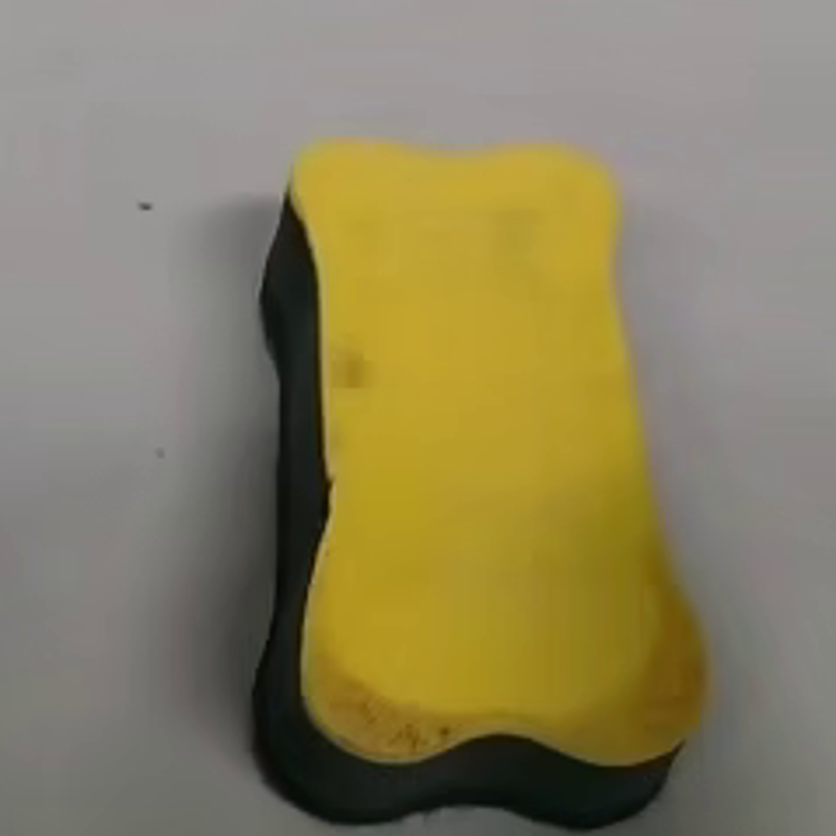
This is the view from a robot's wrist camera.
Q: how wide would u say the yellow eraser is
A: It measures about 3.2cm.
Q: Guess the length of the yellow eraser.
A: My estimate is 6.3cm.
